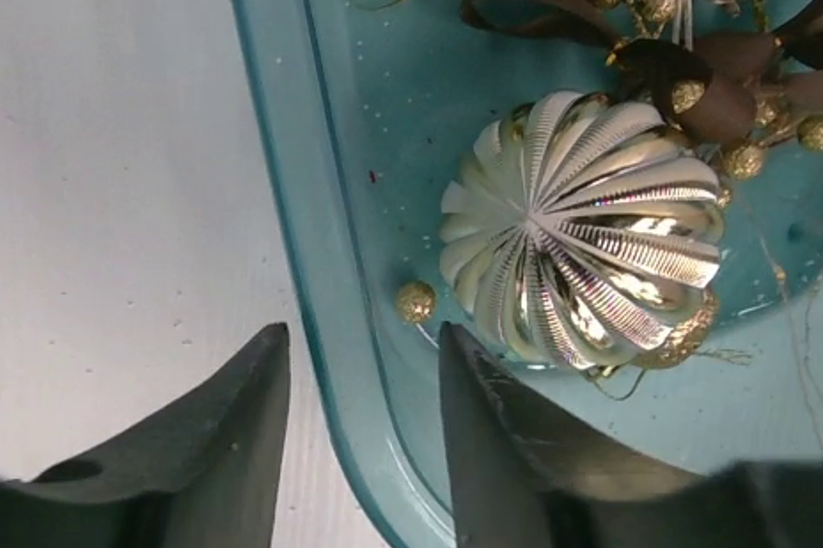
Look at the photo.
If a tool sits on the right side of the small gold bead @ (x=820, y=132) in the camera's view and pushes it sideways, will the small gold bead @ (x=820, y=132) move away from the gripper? No
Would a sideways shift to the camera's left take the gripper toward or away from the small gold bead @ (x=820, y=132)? Away from
